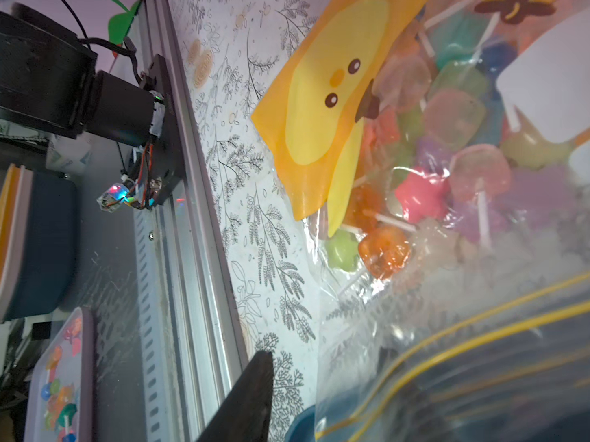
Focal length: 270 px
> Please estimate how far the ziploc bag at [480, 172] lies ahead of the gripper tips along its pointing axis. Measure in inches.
I'd say 1.8 inches.
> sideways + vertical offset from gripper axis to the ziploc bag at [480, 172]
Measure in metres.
To center the ziploc bag at [480, 172] on the tool axis, the gripper moves 0.064 metres right and 0.051 metres up.
